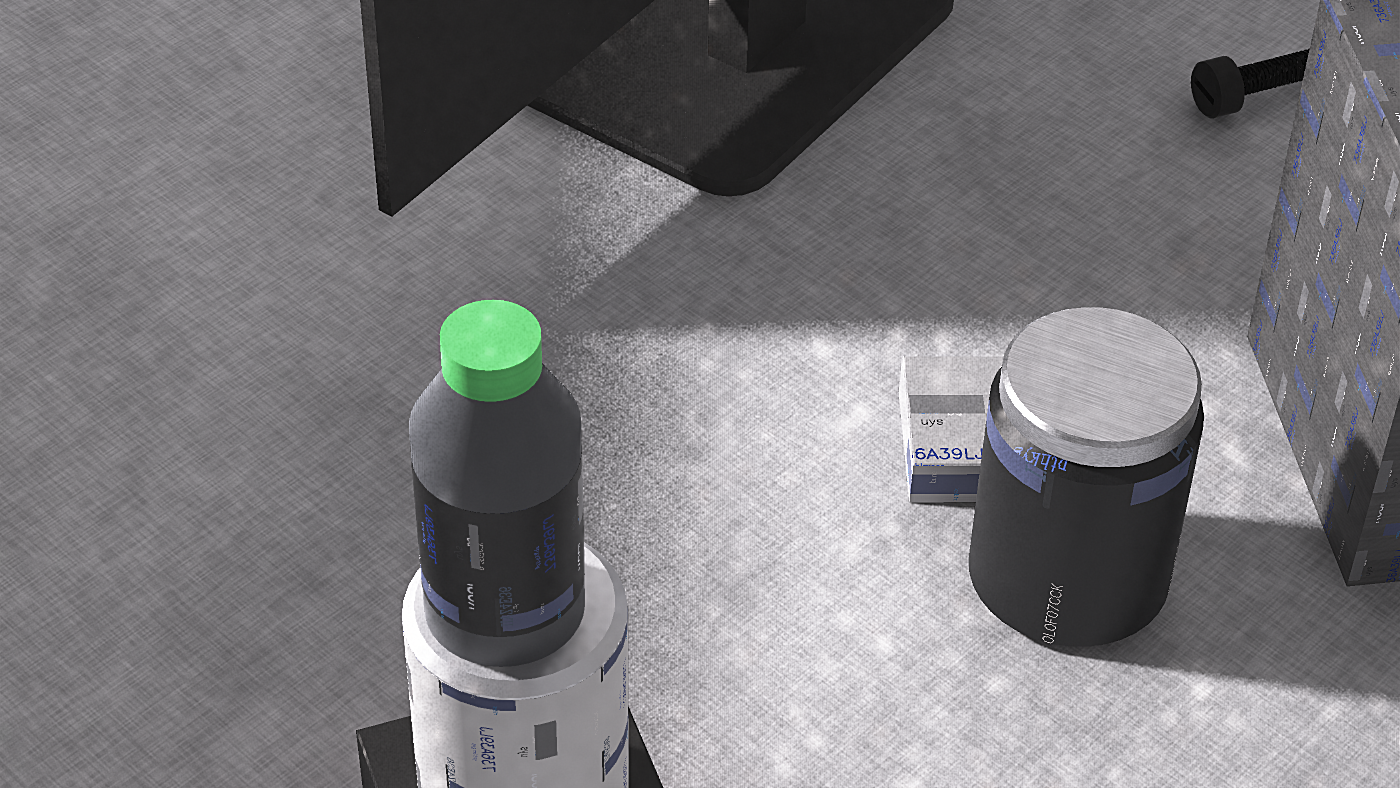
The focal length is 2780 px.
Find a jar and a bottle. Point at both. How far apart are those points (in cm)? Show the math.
Jar: pixel (1085, 476), depth ≈ 112.6 cm
Bottle: pixel (498, 492), depth ≈ 83.4 cm
Gap across the image ≈ 21.6 cm
Depth gap = 112.6 − 83.4 = 29.2 cm
Total distance = √(gap across the image² + depth gap²) = √(21.6² + 29.2²) = 36.3 cm
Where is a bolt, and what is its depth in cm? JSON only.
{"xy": [1233, 82], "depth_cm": 143.9}
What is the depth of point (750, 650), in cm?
120.2
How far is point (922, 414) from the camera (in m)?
1.267
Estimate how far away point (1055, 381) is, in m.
1.138
